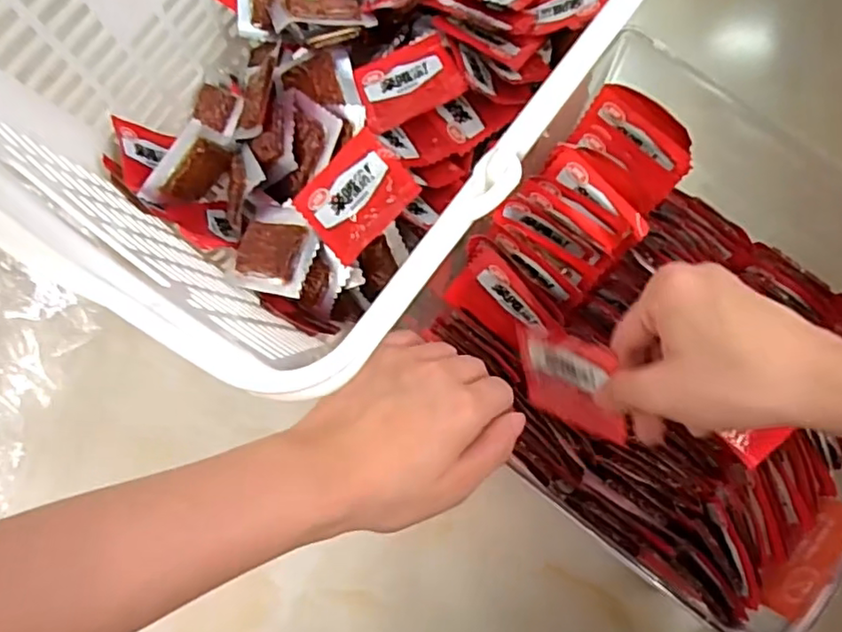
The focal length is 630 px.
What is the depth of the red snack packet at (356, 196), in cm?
39.8
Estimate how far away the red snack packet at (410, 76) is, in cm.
43.8
